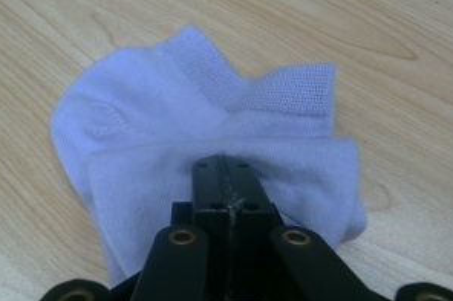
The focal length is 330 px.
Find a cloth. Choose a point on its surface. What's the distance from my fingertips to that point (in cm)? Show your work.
Where the fingertips would meet: pixel (212, 190), depth ~ 11.2 cm
Cloth: pixel (161, 109), depth ~ 10.7 cm
Forward = object depth - fingertip depth = 10.7 - 11.2 = -0.5 cm
Right of the fingertips ~ -1.7 cm
Down from the fingertips ~ -2.6 cm
Distance = sqrt(forward**2 + right**2 + down**2) = sqrt((-0.5)**2 + (-1.7)**2 + (-2.6)**2) = 3.1 cm
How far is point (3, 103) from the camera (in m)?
0.129
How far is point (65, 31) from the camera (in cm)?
14.1
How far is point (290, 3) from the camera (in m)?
0.146
